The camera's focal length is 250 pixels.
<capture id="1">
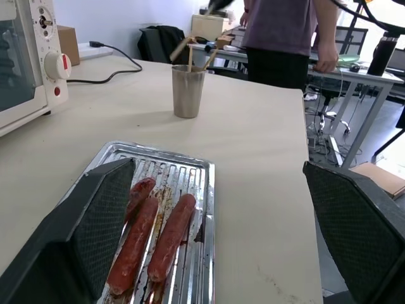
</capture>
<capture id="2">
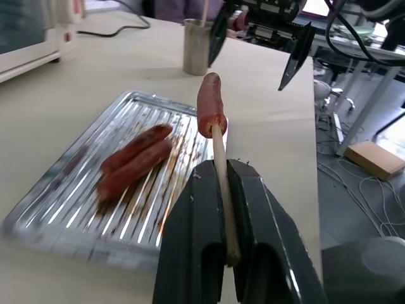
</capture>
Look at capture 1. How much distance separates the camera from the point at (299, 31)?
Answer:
The camera is 100.7 centimeters from the point at (299, 31).
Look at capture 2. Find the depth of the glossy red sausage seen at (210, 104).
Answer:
Somewhere near 13.3 centimeters.
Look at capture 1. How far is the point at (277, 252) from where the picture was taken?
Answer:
The depth is 22.0 centimeters.
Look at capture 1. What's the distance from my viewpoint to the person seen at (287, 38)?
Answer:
102.5 centimeters or so.
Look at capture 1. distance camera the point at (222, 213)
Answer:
Approximately 25.3 centimeters.
